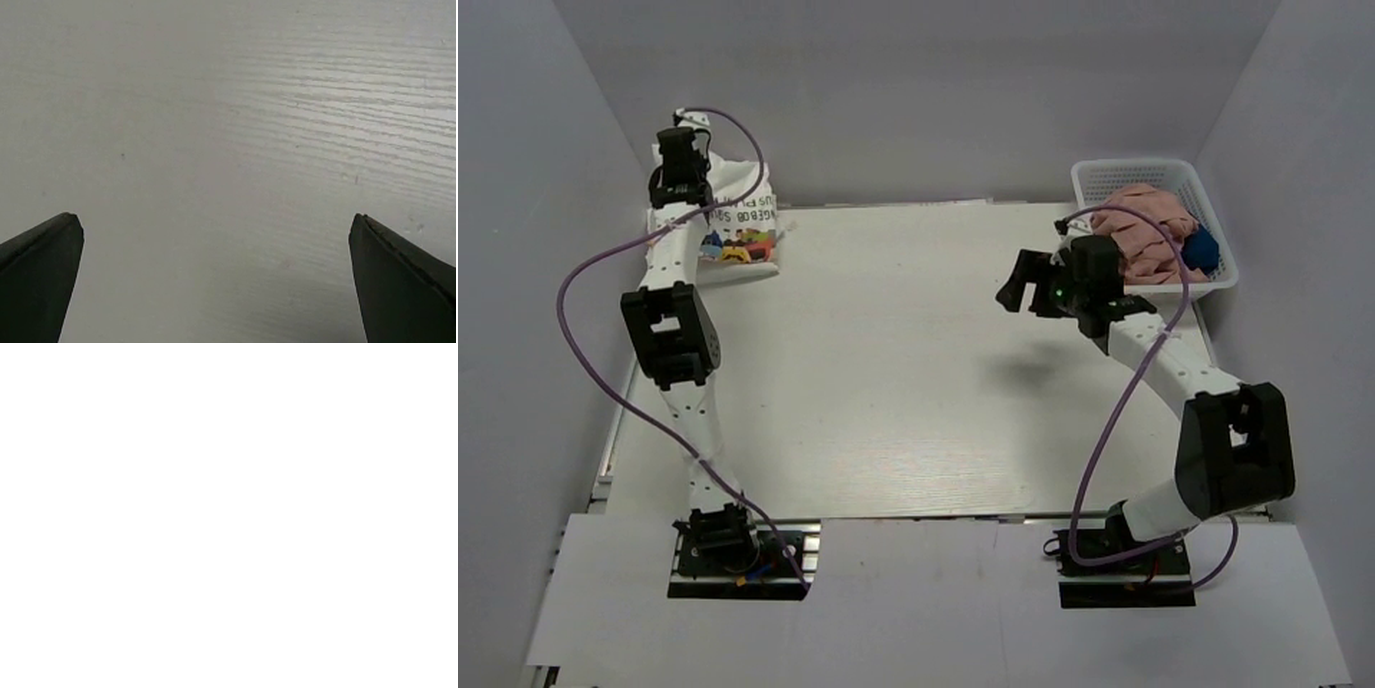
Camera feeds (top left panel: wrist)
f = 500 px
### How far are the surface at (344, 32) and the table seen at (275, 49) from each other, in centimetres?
Approx. 4.1 centimetres

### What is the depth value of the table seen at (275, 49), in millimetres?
Approx. 293 millimetres

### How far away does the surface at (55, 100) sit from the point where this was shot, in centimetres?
Approx. 35.5 centimetres

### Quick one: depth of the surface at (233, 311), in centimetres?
Approx. 29.4 centimetres

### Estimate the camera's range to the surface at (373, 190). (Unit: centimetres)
Approx. 26.7 centimetres

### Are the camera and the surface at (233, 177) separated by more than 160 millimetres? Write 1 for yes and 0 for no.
1

